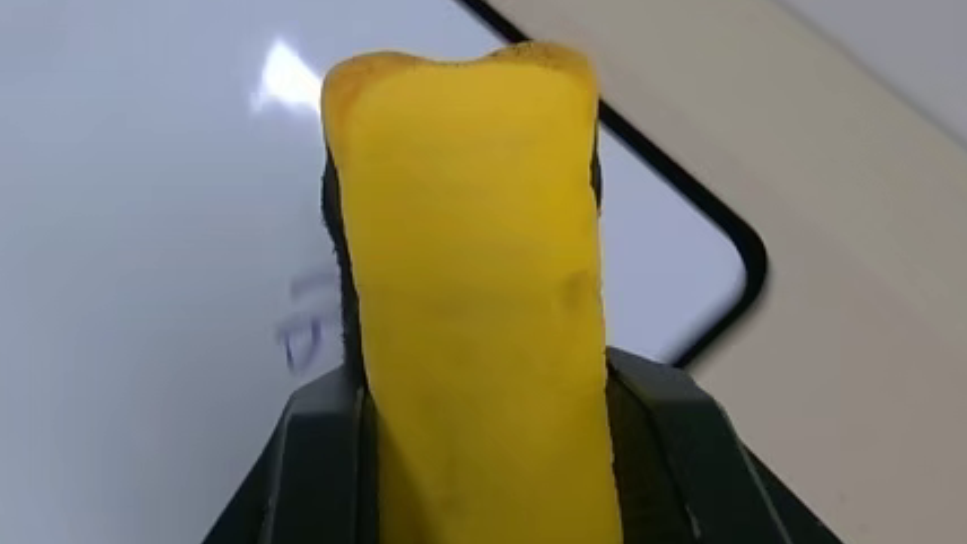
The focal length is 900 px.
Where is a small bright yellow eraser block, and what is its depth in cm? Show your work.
Pixel: (464, 161)
Endpoints: (361, 349), (603, 335)
Span in the image = sqrt((603 - 361)^2 + (349 - 335)^2) = 242 px
Real span: about 2.3 cm
Distance = focal length * real span / span in the image = 900 * 2.3 / 242 = 8.6 cm
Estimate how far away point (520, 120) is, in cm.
8.6
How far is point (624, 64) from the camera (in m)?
0.229
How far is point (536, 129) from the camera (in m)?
0.086
